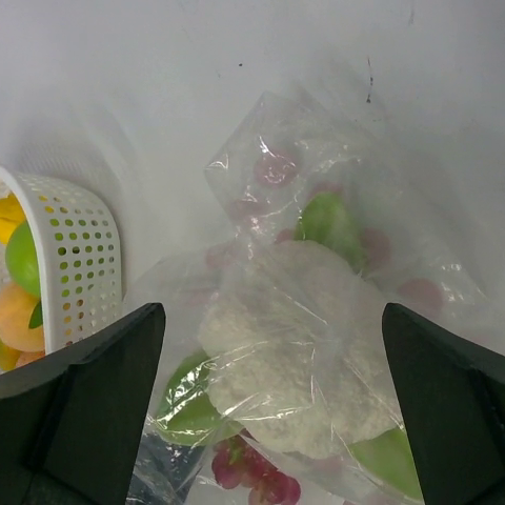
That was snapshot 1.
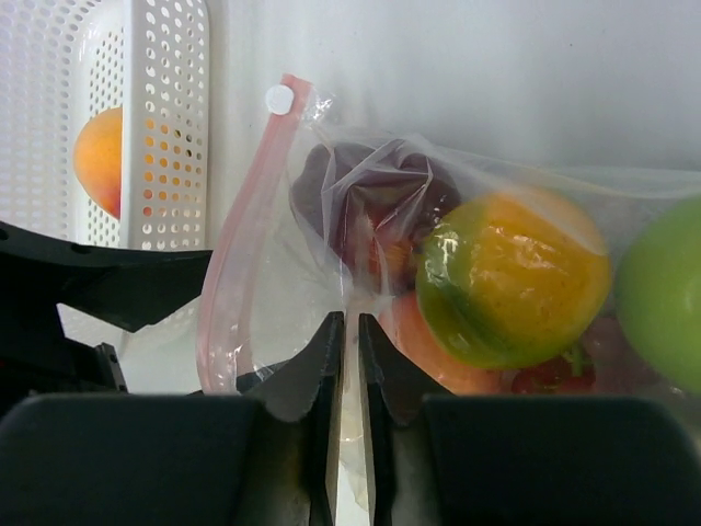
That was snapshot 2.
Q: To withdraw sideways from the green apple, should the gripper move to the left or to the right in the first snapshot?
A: right
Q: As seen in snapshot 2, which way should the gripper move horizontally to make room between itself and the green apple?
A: left
